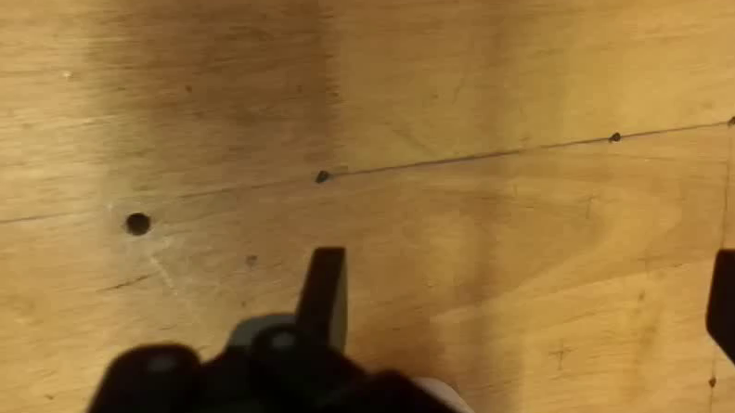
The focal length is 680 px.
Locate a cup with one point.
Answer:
[449, 399]

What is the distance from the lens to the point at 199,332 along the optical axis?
307 mm

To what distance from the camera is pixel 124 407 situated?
0.100 meters

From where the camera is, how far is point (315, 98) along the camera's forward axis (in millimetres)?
287

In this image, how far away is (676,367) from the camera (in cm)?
38.0

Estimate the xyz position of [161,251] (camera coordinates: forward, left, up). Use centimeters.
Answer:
(29.2, 8.6, -1.9)

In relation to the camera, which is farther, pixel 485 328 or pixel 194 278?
pixel 485 328

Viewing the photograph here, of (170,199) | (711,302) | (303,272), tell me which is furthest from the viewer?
(303,272)

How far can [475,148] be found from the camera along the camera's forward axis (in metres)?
0.311

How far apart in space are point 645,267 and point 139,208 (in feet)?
0.826

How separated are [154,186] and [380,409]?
0.214 metres

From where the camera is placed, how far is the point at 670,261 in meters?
0.357

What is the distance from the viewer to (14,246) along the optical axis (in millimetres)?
277

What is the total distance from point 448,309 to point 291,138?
115 millimetres

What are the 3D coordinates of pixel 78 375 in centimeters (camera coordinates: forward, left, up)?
(30.0, 12.2, -7.2)

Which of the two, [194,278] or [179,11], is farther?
[194,278]

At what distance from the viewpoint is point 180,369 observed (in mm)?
109

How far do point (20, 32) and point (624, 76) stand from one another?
0.845ft
